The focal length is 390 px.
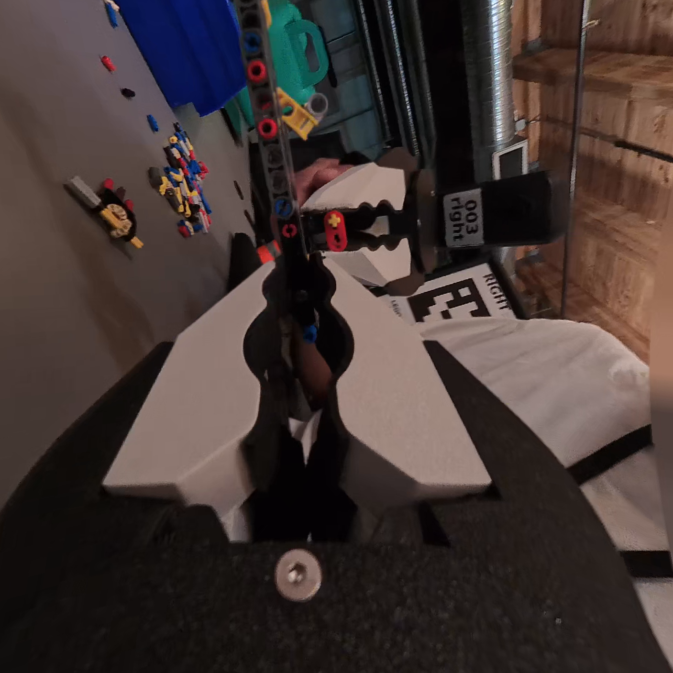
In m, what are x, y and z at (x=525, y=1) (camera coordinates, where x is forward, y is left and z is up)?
(3.482, -1.722, 3.096)

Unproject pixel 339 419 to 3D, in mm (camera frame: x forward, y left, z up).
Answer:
(77, 0, -16)

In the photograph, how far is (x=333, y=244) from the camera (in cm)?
17.0

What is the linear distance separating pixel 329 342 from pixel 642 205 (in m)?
4.367

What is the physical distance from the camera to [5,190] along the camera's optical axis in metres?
0.136

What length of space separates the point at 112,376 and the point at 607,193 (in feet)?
15.150

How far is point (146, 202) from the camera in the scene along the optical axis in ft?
0.842

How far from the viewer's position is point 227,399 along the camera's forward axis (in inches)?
3.13

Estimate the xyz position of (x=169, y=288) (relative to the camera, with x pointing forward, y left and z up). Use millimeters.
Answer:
(249, 114, 33)

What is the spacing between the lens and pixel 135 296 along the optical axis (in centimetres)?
20.5

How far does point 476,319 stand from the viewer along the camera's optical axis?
0.499m

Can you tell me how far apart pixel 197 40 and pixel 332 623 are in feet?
1.571

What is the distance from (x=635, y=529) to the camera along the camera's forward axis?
1.028 ft

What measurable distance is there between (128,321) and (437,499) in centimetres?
17.9

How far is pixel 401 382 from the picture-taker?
8.7cm

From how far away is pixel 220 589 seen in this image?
0.050 meters

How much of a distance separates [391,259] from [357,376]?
0.150 meters

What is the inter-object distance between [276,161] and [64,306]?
4.24 inches
